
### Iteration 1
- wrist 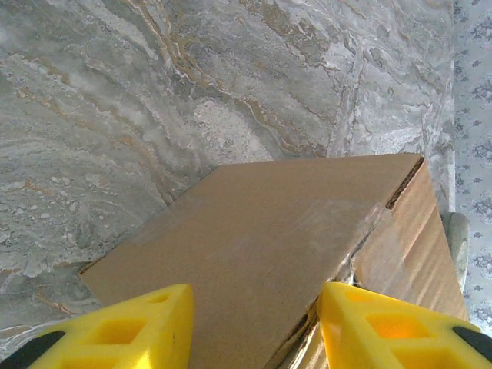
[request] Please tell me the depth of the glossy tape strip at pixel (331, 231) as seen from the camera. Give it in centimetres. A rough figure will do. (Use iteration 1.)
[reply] 11 cm.

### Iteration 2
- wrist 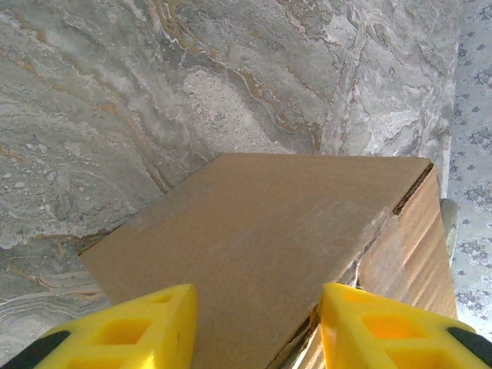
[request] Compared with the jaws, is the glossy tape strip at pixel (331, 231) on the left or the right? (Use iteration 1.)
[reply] Right.
